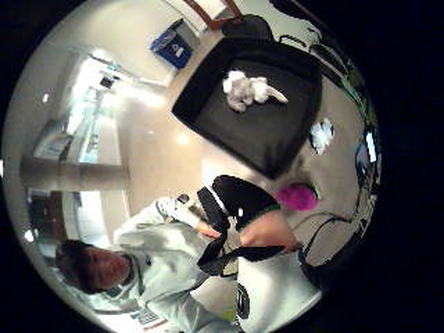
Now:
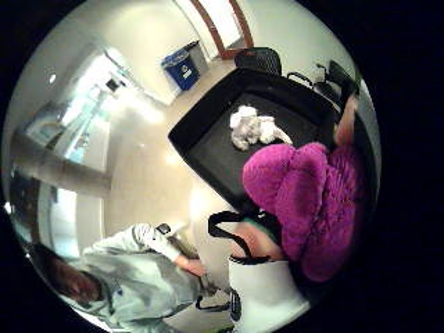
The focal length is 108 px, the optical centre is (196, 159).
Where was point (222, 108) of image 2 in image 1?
[217, 77]
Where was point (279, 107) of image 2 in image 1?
[270, 68]
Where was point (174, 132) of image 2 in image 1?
[176, 106]
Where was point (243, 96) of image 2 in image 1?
[234, 62]
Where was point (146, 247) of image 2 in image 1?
[170, 218]
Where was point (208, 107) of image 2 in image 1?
[203, 79]
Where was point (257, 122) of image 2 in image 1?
[248, 84]
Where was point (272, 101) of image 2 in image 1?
[262, 63]
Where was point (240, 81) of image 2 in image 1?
[229, 48]
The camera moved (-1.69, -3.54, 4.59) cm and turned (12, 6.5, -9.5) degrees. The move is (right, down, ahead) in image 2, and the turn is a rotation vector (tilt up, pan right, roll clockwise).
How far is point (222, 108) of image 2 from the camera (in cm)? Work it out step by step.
Same point in image 1: (217, 77)
Lens distortion: too large to triangulate
Depth by eye ~ 40.3 cm
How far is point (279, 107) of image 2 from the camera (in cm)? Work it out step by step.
Same point in image 1: (270, 68)
Lens distortion: too large to triangulate
Depth by eye ~ 32.2 cm
